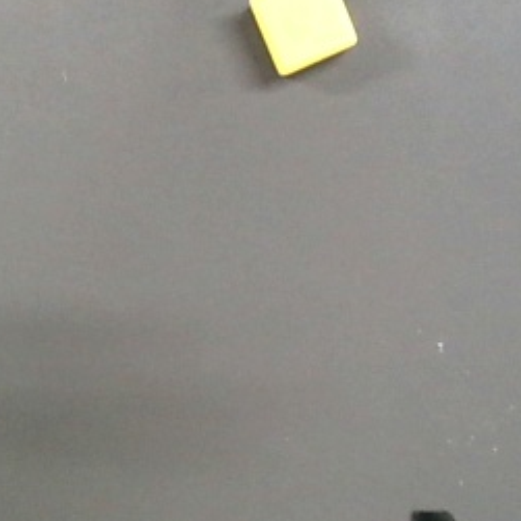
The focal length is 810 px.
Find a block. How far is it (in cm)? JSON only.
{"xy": [302, 19], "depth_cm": 46.3}
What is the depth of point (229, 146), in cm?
53.5
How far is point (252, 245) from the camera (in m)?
0.547
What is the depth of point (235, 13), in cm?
51.8
